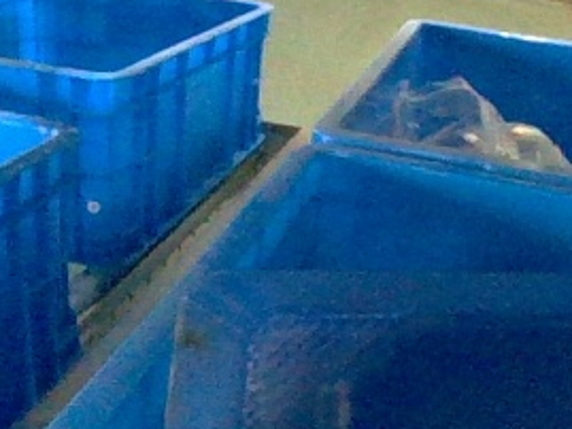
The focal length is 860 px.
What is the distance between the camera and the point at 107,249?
709 mm

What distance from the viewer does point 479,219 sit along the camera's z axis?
0.53 m

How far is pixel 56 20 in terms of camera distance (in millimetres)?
1079

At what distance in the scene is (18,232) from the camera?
49.1cm

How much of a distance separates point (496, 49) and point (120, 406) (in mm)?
764

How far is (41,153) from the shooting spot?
0.50 metres

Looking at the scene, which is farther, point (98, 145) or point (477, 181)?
point (98, 145)

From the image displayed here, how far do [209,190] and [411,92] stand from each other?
0.23 meters

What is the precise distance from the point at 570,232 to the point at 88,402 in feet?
1.13

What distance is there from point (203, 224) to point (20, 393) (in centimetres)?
33.7

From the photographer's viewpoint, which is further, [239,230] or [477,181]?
[477,181]

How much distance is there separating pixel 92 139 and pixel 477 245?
30.5 centimetres

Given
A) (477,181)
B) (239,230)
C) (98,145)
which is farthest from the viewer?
(98,145)

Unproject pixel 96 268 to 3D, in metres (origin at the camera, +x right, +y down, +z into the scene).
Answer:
(-0.151, 0.045, 0.710)

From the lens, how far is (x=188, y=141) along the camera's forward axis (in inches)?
32.30

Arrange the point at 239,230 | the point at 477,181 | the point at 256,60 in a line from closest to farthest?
the point at 239,230 < the point at 477,181 < the point at 256,60

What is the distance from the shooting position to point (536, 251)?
52.9 cm

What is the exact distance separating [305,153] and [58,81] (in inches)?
8.67

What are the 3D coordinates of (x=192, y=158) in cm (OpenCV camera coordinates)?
(-8.7, -5.2, 83.5)

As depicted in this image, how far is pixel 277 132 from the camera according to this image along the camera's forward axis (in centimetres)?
104.8

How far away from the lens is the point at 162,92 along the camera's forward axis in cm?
73.7

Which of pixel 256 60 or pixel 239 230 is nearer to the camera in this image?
pixel 239 230

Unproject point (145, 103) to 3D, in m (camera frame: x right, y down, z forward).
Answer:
(-0.110, -0.088, 0.709)
